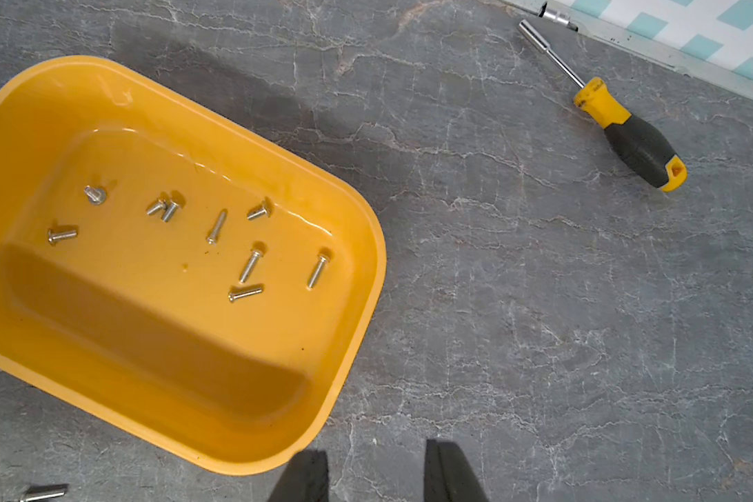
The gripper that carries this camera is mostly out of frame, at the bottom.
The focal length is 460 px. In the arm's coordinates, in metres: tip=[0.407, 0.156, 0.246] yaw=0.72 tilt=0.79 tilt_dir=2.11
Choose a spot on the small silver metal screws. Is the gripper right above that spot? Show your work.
Small silver metal screws: at (43, 494)
Spot straight below the gripper: (325, 418)
Error right in the picture ≈ -0.162 m
Error up in the picture ≈ -0.043 m
Picture right, in the arm's axes = (cos(yaw), sin(yaw)) = (cos(0.72), sin(0.72)) = (0.752, 0.659)
Picture up, in the arm's axes = (-sin(yaw), cos(yaw)) = (-0.659, 0.752)
Move = error right * picture right + error up * picture up = -0.162 * (0.752, 0.659) + (-0.043) * (-0.659, 0.752) = (-0.093, -0.139) m
Goal = tip + move = (0.407, 0.156) + (-0.093, -0.139) = (0.314, 0.017) m
Length of the move = sqrt((-0.093)^2 + (-0.139)^2) = 0.167 m
Lined up (within 0.02 m)? 0.167 >= 0.02, so no
